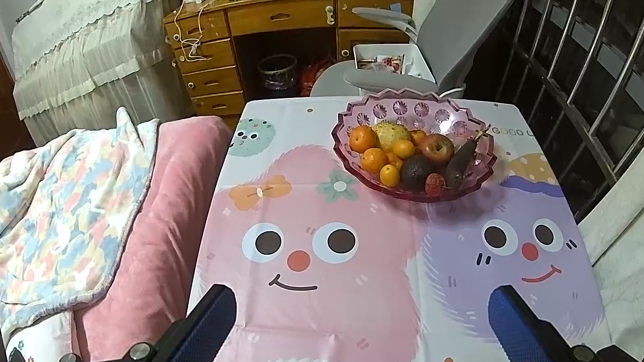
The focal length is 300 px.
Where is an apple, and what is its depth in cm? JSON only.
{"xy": [435, 145], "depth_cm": 48.7}
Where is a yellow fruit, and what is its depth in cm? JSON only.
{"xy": [389, 174], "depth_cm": 45.1}
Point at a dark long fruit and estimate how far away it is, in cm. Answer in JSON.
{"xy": [459, 156], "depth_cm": 47.5}
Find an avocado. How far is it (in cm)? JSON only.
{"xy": [416, 167], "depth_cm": 43.6}
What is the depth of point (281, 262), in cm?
42.6
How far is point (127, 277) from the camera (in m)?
0.52
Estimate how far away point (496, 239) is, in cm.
44.9
